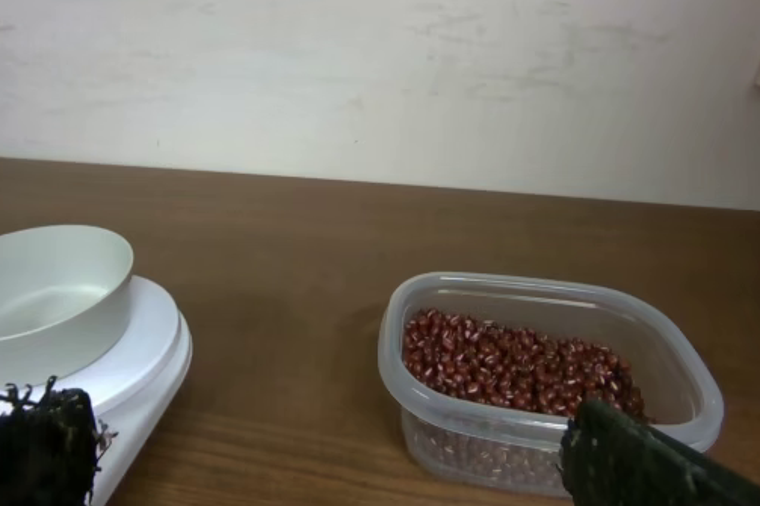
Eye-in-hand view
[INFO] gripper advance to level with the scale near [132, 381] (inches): 5.8
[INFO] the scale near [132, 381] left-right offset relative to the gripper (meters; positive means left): +0.118
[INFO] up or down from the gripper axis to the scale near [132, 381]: down
